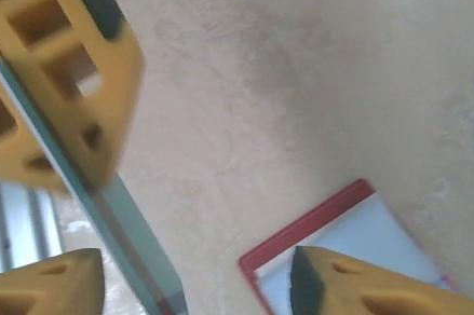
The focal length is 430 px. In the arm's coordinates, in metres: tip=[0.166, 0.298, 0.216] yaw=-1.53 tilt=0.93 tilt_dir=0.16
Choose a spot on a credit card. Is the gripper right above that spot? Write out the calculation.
Credit card: at (137, 262)
Going straight down, the gripper lands at: (250, 303)
Gap right in the image ≈ -0.014 m
Gap up in the image ≈ 0.002 m
Image right, in the arm's axes = (cos(yaw), sin(yaw)) = (cos(-1.53), sin(-1.53)) = (0.041, -0.999)
Image up, in the arm's axes = (-sin(yaw), cos(yaw)) = (0.999, 0.041)
Move = gap right · image right + gap up · image up = -0.014 · (0.041, -0.999) + 0.002 · (0.999, 0.041) = (0.001, 0.014) m
Goal = tip + move = (0.166, 0.298) + (0.001, 0.014) = (0.167, 0.312) m
Length of the move = √(0.001² + 0.014²) = 0.014 m
Lined up (within 0.02 m)? 0.014 < 0.02, so yes
